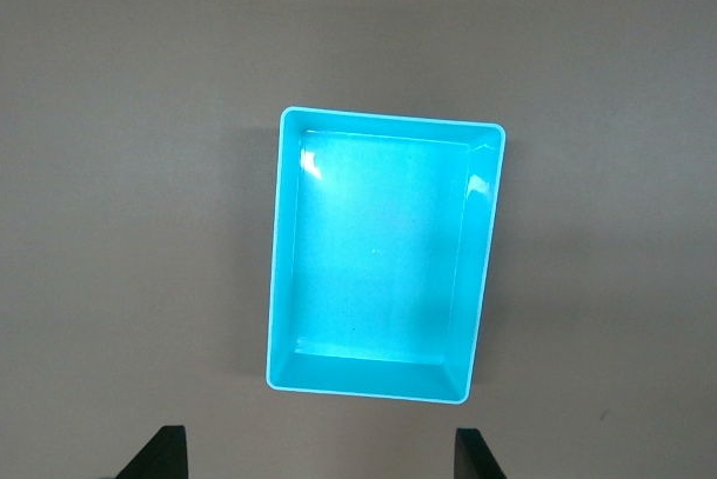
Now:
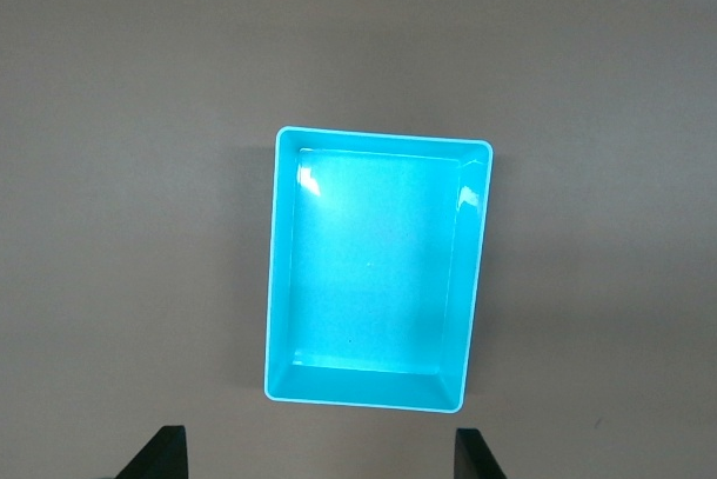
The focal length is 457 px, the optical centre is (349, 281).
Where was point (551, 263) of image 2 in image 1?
[562, 252]
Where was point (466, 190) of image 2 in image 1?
[475, 177]
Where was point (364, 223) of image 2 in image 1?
[370, 208]
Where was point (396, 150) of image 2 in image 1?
[404, 133]
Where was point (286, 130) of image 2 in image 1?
[290, 110]
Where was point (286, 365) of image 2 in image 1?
[288, 353]
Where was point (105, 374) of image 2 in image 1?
[103, 361]
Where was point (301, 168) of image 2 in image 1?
[305, 151]
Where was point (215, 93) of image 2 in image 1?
[217, 72]
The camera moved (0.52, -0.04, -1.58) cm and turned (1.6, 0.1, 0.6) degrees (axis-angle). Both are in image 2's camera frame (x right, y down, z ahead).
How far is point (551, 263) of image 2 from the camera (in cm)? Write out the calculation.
In image 1: (562, 252)
Lens distortion: small
Corrected for the turn = (562, 252) rotated by (-1.6, -0.1, -0.6) degrees = (560, 263)
Disparity in x = 560 - 551 = 9 px, too small to triangulate
Depth by eye ≈ 62.6 cm
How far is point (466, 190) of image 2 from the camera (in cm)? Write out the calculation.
In image 1: (475, 177)
Lens distortion: small
Corrected for the turn = (475, 177) rotated by (-1.6, -0.1, -0.6) degrees = (472, 189)
Disparity in x = 472 - 466 = 6 px, too small to triangulate
Depth by eye ≈ 58.5 cm
